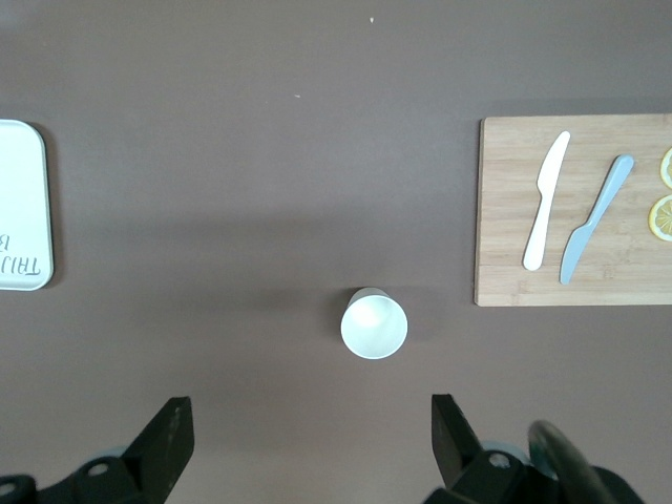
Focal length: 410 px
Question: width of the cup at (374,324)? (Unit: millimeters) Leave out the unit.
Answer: 85

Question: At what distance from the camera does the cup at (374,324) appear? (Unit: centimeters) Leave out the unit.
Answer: 52.9

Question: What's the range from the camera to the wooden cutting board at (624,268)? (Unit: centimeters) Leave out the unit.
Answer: 51.9

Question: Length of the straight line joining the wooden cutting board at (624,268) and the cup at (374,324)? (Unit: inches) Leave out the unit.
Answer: 13.0

